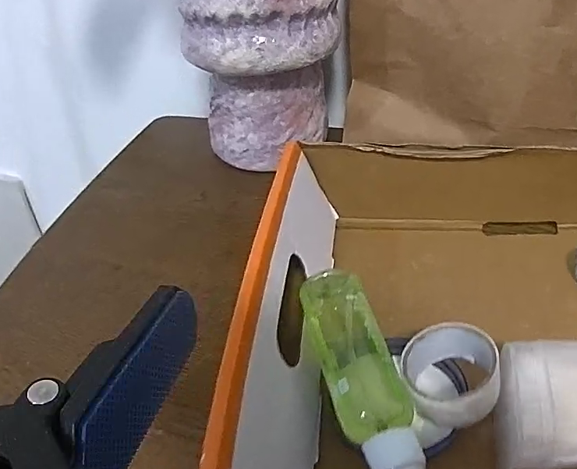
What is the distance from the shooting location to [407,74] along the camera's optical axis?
35.9 centimetres

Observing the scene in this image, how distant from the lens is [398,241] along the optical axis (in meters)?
0.319

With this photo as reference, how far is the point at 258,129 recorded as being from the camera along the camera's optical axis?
37.4 centimetres

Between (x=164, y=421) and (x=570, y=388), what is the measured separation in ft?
0.638

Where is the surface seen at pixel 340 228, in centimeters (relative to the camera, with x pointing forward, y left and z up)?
(33.2, -3.6, 0.4)

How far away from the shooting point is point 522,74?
0.313 meters

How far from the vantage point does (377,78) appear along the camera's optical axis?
376 mm

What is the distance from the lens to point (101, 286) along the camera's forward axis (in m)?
0.311

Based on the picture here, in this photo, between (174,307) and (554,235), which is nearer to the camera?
(174,307)

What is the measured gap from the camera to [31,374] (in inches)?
10.04

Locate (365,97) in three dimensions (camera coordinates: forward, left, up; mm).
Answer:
(388, -63, 115)

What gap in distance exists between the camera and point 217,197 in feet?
1.251

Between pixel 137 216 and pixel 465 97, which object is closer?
pixel 465 97

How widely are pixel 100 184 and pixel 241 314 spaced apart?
27.2 centimetres

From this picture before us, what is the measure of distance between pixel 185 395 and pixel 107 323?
7.5 cm

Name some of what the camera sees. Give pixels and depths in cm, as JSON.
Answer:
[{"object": "tape roll", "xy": [451, 368], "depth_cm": 19.9}, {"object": "white plastic container", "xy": [565, 415], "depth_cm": 16.5}, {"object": "green spray bottle", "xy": [350, 356], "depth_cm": 21.1}]

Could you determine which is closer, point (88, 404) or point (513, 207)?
point (88, 404)

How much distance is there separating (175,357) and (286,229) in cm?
15.2
